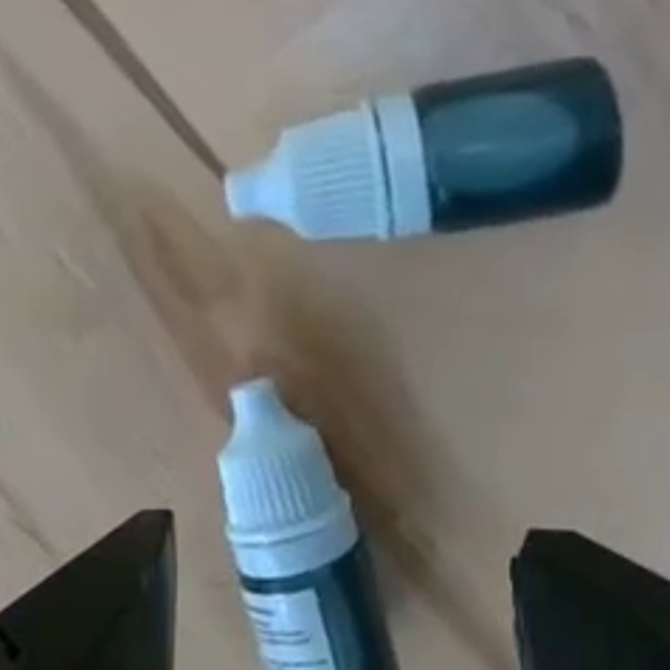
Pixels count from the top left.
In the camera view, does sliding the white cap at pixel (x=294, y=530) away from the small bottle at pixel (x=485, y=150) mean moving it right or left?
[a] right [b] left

b

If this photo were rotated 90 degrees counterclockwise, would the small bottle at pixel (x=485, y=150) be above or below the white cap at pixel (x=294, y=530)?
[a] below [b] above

b

